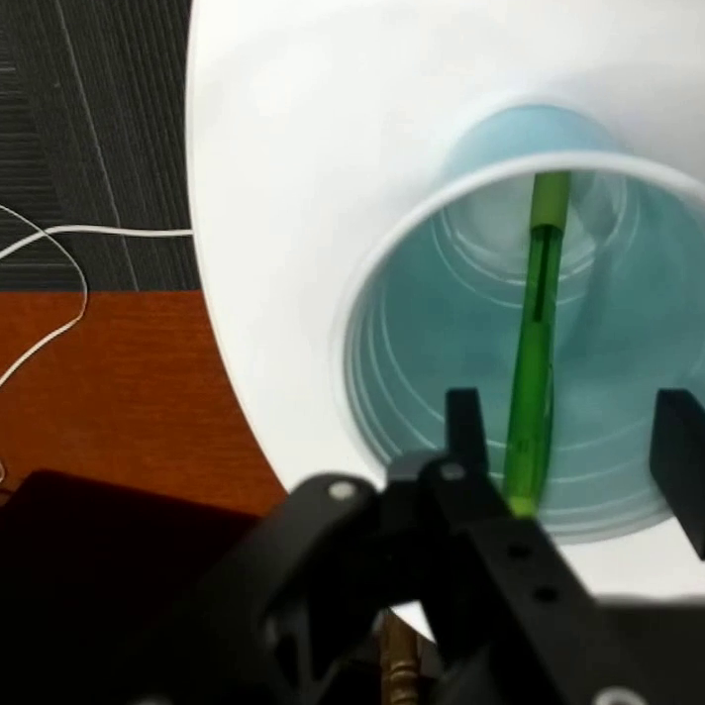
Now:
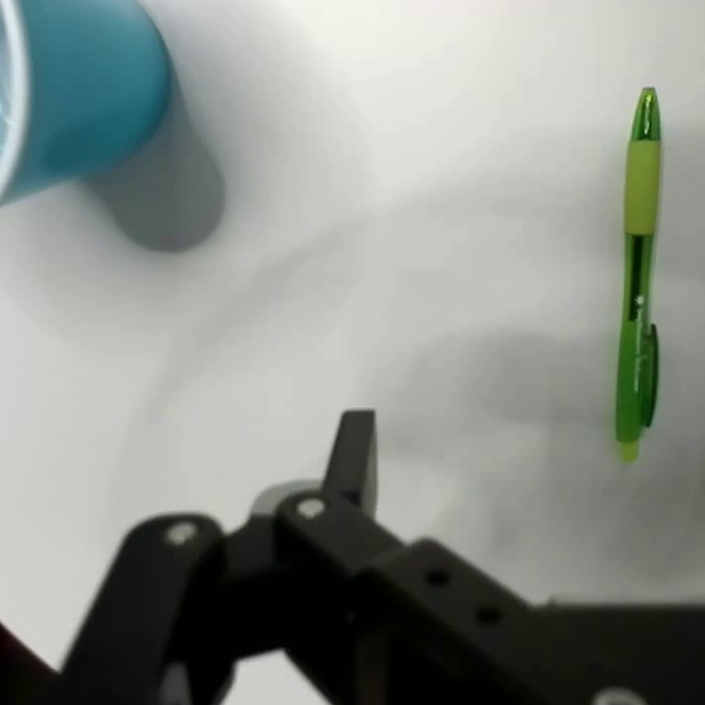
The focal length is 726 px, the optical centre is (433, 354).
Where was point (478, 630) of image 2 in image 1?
on the gripper
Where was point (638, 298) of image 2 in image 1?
out of view
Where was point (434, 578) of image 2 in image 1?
on the gripper
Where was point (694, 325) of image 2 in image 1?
out of view
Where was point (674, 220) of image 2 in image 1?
out of view
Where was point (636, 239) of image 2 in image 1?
out of view
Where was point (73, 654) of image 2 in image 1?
on the gripper
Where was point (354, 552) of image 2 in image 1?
on the gripper
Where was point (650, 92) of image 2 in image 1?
out of view
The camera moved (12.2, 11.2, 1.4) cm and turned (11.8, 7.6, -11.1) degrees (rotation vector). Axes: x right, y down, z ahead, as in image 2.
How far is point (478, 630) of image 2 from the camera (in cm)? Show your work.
In image 1: it moves with the camera, so can't triangulate
Depth: about 8.2 cm
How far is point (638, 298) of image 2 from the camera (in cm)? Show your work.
In image 1: out of view, so can't triangulate
Depth: about 25.7 cm
